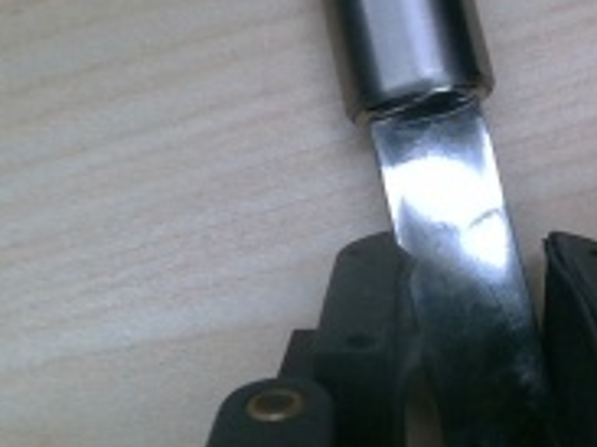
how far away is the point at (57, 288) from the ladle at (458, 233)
About 7cm
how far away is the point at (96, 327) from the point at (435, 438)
About 6cm
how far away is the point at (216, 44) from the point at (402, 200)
About 5cm
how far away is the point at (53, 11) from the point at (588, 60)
About 9cm
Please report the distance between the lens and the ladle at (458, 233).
About 9cm
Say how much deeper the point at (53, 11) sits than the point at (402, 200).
About 3cm
